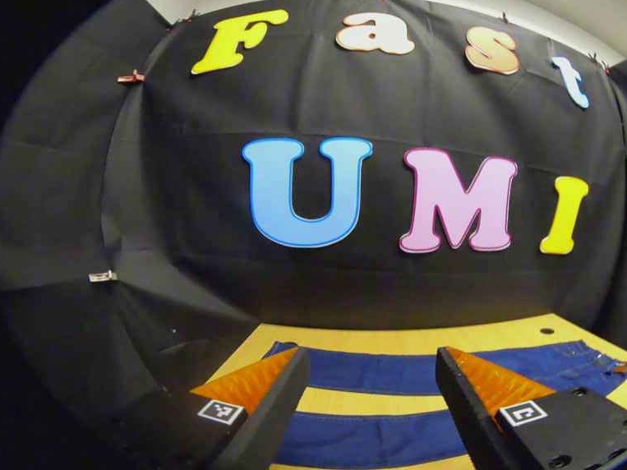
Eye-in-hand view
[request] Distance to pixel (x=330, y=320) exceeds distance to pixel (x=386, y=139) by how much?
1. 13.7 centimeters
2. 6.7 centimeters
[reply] 1
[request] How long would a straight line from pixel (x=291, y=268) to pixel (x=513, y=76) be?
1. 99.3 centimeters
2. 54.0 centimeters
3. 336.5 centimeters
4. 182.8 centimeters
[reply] 1
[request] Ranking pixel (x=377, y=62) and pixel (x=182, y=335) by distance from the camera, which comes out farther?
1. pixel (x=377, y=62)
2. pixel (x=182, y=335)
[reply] 2
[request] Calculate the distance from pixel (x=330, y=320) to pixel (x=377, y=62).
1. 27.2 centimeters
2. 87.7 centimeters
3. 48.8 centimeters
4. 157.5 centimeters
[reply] 2
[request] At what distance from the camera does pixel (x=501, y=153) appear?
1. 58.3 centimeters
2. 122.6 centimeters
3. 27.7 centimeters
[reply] 1
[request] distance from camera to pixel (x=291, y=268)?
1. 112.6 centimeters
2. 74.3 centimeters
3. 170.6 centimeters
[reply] 2
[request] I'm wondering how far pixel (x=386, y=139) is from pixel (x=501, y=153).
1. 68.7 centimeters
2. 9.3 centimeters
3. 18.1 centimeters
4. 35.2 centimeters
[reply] 4
